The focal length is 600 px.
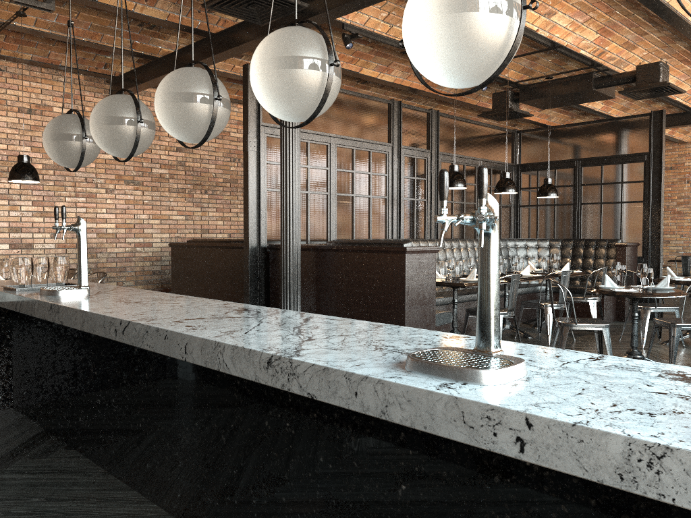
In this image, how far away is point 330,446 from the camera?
6.28ft

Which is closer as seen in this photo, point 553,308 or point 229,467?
point 229,467

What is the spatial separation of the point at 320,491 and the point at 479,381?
816 mm

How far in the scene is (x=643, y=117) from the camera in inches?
351

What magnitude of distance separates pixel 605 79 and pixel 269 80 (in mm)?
7141

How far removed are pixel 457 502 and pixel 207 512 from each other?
4.27 feet

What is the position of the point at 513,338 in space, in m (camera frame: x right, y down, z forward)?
(2.06, 0.97, 7.31)

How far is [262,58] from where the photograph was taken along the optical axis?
6.84 feet

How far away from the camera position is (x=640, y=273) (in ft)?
17.5

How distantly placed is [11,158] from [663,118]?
9075 mm

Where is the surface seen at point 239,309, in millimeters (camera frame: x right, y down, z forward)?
(-509, 241, 2867)

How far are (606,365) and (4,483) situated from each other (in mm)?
2926

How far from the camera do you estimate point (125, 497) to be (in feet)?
9.38

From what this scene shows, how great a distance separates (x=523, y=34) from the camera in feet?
21.4

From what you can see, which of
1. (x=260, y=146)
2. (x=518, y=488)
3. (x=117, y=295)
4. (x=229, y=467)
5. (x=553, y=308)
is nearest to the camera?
(x=518, y=488)

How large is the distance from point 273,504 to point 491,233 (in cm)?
127

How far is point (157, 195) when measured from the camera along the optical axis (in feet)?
30.6

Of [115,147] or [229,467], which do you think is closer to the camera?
[229,467]

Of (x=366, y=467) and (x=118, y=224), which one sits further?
(x=118, y=224)

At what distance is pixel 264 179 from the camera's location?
6.61 metres

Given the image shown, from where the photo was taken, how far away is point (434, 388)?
1384 mm

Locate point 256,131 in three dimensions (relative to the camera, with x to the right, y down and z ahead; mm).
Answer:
(-977, -1390, 6541)

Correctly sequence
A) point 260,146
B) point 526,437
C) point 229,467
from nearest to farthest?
point 526,437, point 229,467, point 260,146
